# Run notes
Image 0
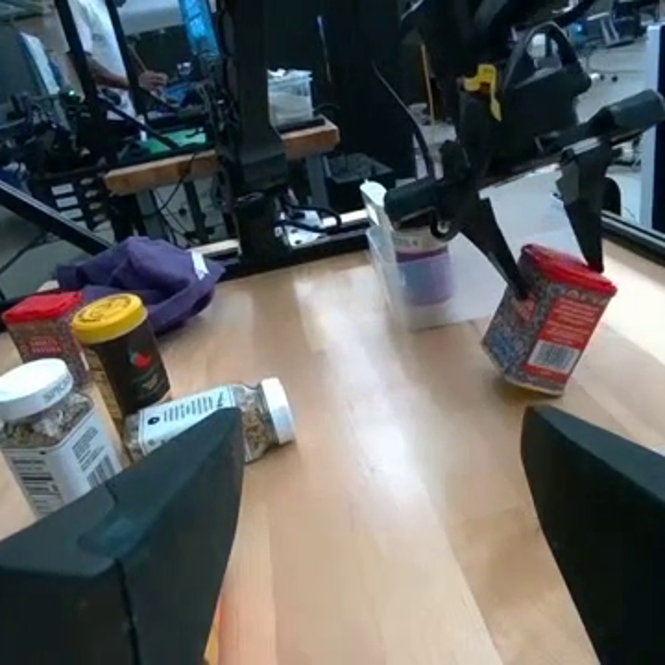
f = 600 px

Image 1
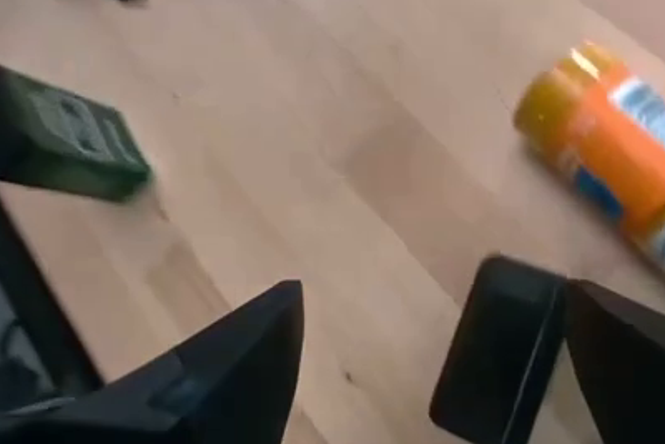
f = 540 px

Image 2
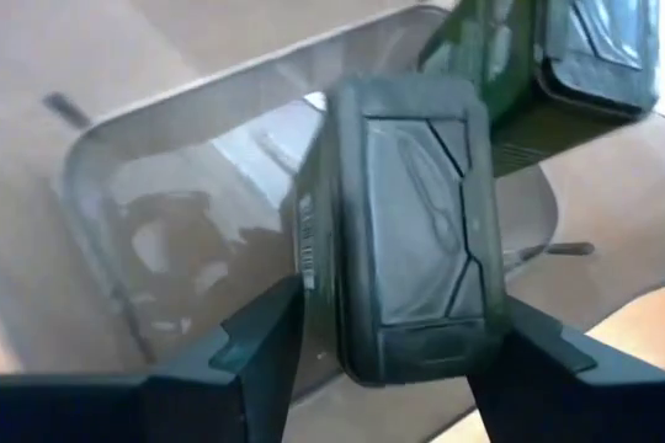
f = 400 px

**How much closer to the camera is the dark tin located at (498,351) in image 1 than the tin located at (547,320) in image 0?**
22.4cm

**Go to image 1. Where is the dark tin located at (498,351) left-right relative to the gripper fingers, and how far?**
right by 2.2cm

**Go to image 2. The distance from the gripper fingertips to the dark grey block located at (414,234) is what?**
4.2cm

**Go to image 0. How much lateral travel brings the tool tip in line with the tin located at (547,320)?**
right by 13.5cm

